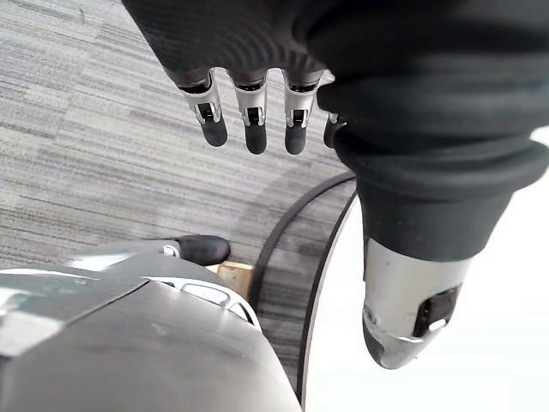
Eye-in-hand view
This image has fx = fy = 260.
(1) Depth estimate for the spot at [38, 360], please. Report lengths in centimetres.
Solution: ~8.9 cm
(2) Out of the spot at [105, 168] and the spot at [401, 358], which one is the farther away?
Solution: the spot at [105, 168]
(3) Which is at less depth: the spot at [122, 369] or the spot at [85, 148]?
Solution: the spot at [122, 369]
(4) depth from camera for the spot at [106, 77]
Report lengths in centimetres.
Solution: ~57.9 cm
